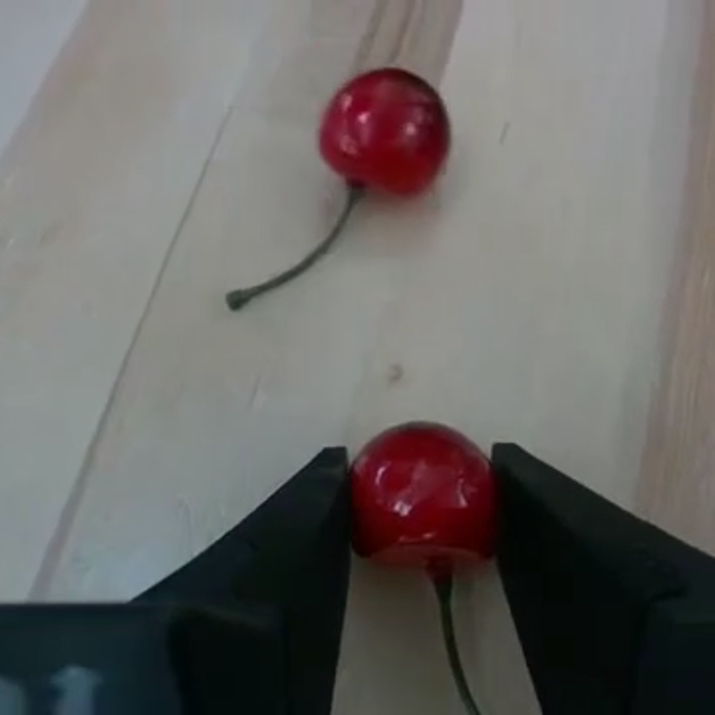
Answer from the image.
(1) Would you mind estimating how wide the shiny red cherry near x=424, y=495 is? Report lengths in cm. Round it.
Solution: 2
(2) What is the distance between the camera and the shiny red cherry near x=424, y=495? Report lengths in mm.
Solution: 86
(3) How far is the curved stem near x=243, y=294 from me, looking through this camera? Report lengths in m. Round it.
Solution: 0.12
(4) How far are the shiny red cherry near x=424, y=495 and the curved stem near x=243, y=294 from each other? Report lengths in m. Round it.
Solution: 0.05
